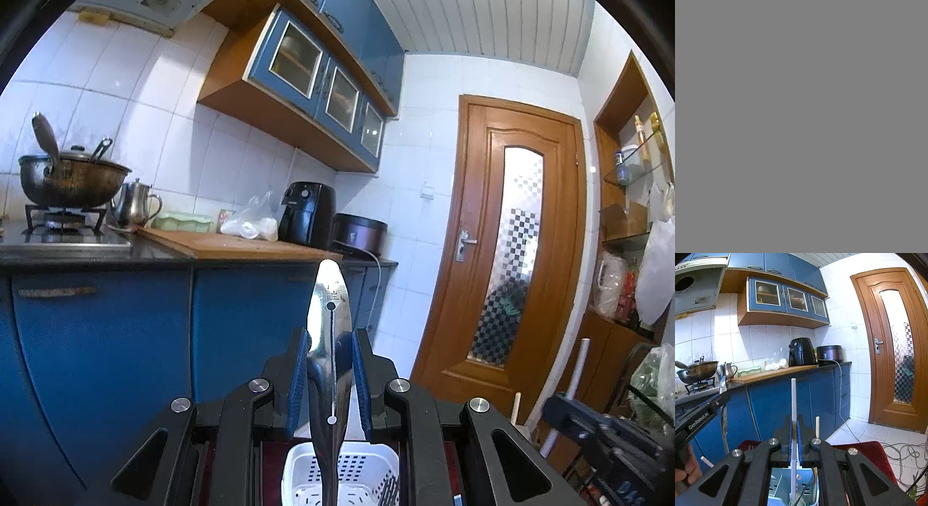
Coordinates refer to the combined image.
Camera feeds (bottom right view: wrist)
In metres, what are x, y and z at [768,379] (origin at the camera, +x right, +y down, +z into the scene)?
(-0.192, -0.003, 0.688)

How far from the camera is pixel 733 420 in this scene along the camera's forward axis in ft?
1.782

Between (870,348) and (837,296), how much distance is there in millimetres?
826

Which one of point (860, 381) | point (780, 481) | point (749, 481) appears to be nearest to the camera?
point (749, 481)

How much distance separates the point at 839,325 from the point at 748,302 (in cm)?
113.0

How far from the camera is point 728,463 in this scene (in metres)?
0.046

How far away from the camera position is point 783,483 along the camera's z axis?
152 mm

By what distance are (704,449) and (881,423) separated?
1756 mm

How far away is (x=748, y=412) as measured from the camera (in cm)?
60.6

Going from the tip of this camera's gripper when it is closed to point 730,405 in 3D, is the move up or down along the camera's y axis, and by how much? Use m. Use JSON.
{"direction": "down", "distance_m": 0.085}

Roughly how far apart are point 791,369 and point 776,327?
0.744m

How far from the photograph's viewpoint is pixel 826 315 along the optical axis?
4.677 ft

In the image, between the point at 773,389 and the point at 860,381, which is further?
the point at 860,381

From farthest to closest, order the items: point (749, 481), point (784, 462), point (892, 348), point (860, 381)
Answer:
point (860, 381), point (892, 348), point (784, 462), point (749, 481)

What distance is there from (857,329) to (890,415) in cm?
109.6

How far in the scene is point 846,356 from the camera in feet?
4.731

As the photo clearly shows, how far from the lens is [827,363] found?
1205mm

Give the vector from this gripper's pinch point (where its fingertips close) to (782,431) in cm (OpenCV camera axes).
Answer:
(-0.7, -0.4, -3.8)

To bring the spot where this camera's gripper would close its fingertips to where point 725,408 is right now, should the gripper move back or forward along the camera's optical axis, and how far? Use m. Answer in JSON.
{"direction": "forward", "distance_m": 0.048}

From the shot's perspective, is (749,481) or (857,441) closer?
(749,481)

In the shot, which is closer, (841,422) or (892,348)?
(892,348)

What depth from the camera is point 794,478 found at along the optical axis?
0.095 metres

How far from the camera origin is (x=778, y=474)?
0.530 ft

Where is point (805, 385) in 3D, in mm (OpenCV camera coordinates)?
(35, 47, 909)

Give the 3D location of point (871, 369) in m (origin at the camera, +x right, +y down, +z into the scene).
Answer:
(0.822, -0.136, 1.219)

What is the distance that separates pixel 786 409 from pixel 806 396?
19.7 cm

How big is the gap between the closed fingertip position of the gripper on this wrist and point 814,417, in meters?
0.923
